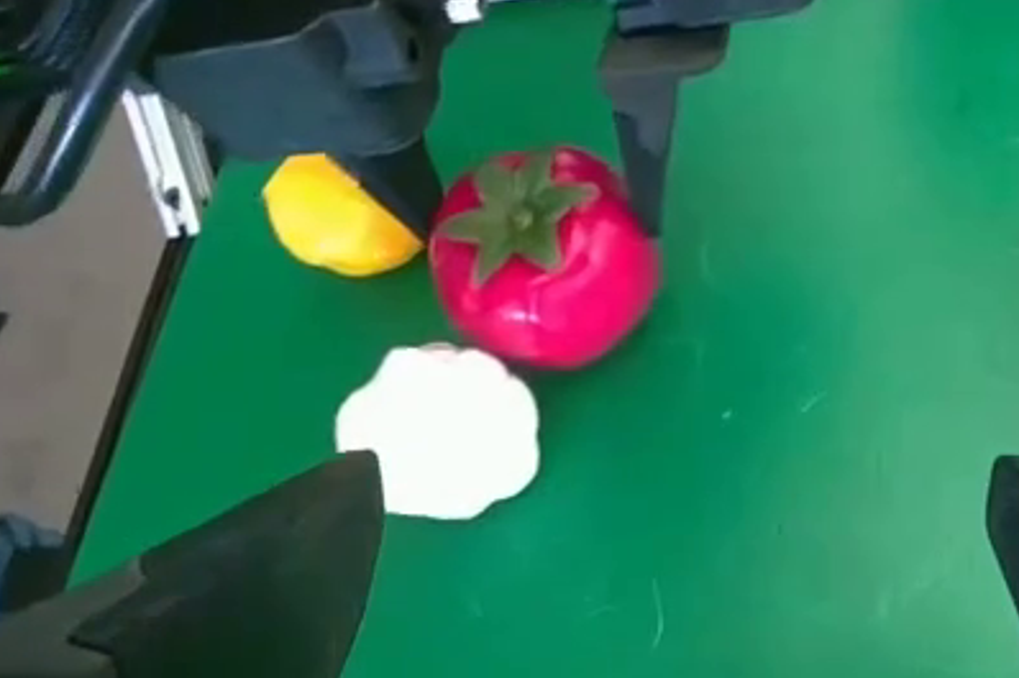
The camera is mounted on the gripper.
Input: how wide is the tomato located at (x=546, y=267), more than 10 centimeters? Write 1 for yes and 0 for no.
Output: 0
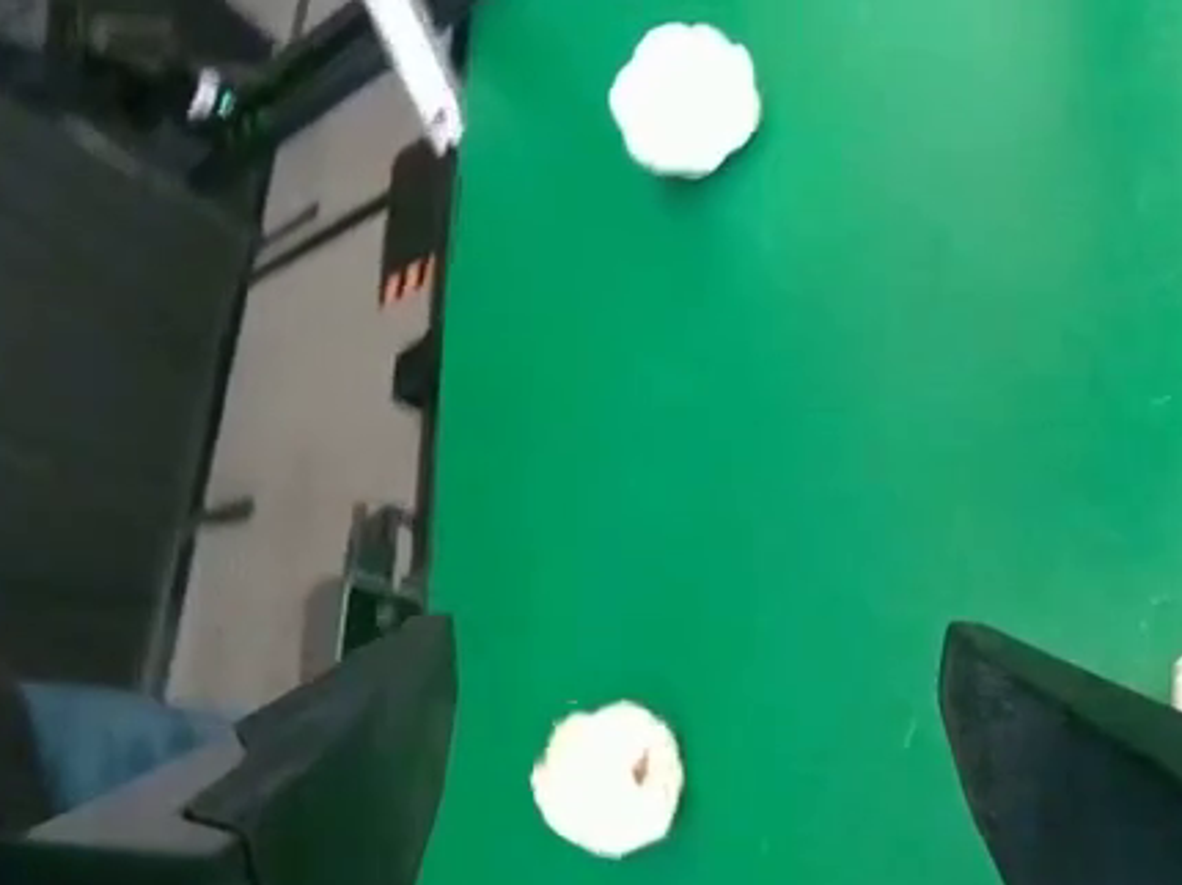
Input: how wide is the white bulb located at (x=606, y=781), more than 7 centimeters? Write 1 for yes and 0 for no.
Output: 0
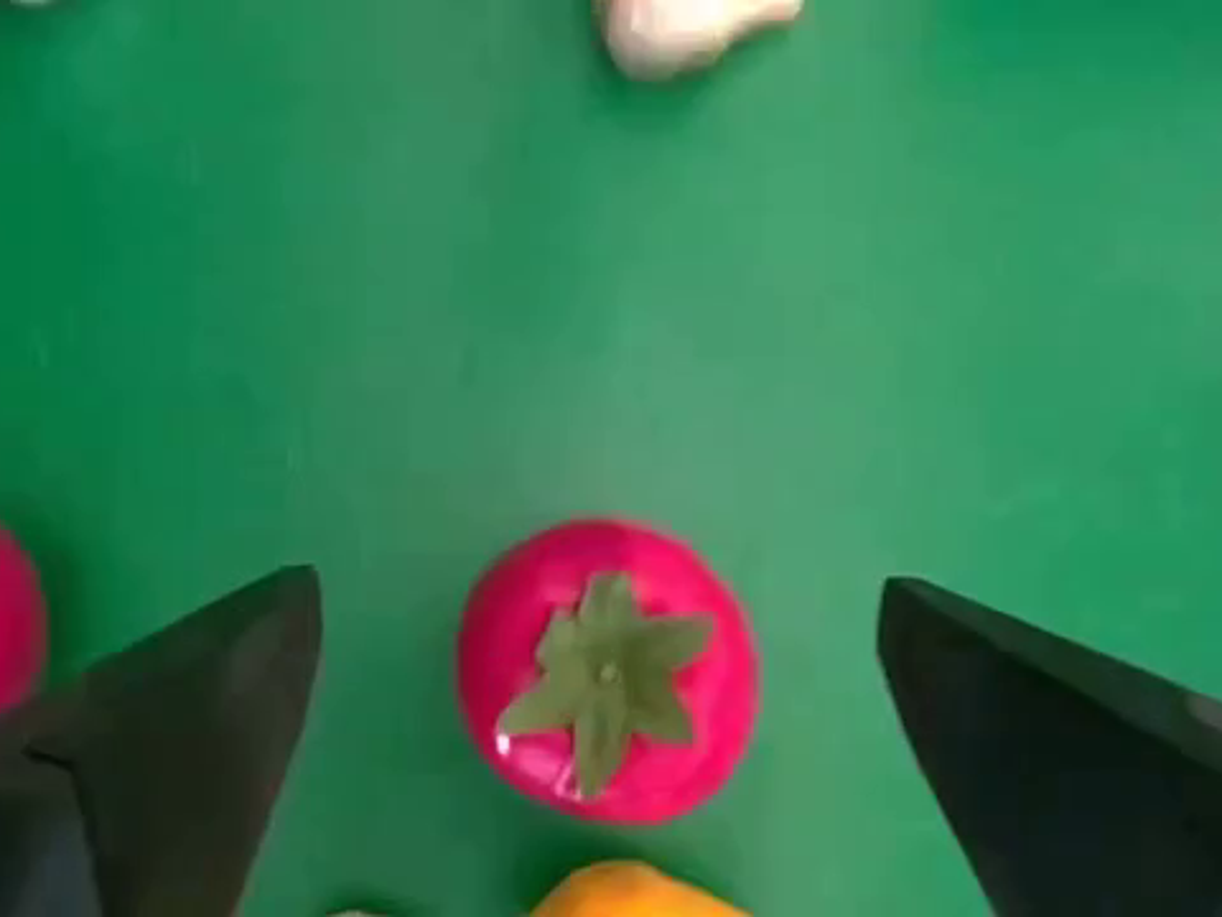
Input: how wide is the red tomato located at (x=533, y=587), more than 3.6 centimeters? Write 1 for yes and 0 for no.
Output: 1
